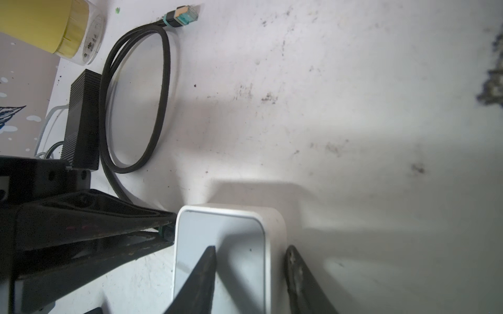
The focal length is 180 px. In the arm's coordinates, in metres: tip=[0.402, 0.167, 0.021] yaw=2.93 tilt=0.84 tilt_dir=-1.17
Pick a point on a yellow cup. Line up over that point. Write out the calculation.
Yellow cup: at (46, 27)
Spot straight below the gripper: (249, 255)
Gap right in the image: about -0.345 m
Gap up in the image: about 0.272 m
Image right, in the arm's axes = (cos(yaw), sin(yaw)) = (cos(2.93), sin(2.93)) = (-0.978, 0.210)
Image up, in the arm's axes = (-sin(yaw), cos(yaw)) = (-0.210, -0.978)
Move = gap right * image right + gap up * image up = -0.345 * (-0.978, 0.210) + 0.272 * (-0.210, -0.978) = (0.280, -0.338) m
New position = tip + move = (0.402, 0.167) + (0.280, -0.338) = (0.682, -0.171) m
Length of the move = sqrt(0.280^2 + (-0.338)^2) = 0.439 m
Lined up before the move (within 0.02 m)? 0.439 >= 0.02, so no
